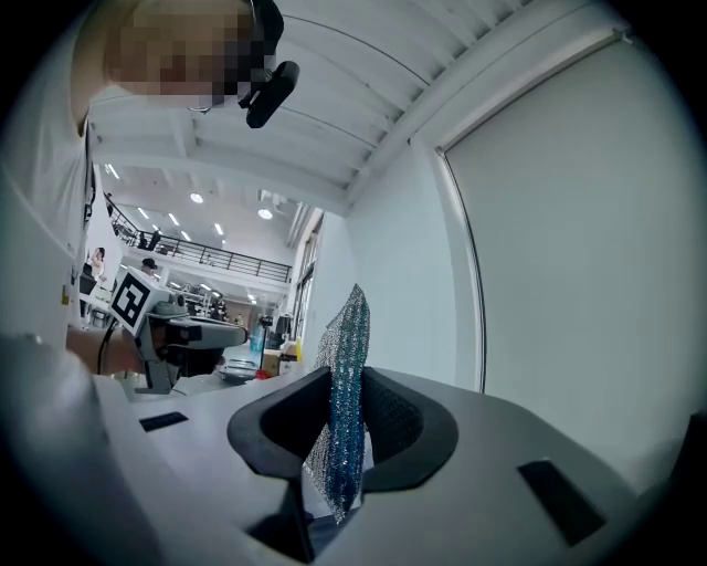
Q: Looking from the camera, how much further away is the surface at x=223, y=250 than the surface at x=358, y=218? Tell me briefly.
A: 3.46 meters, approximately.
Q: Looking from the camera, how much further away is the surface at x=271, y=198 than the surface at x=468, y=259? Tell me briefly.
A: 3.85 meters, approximately.
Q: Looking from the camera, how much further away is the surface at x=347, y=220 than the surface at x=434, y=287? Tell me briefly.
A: 1.22 meters, approximately.
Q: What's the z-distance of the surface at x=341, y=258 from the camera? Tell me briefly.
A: 1.81 meters or so.
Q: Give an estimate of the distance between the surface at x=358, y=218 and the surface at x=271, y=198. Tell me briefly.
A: Somewhere around 4.38 meters.
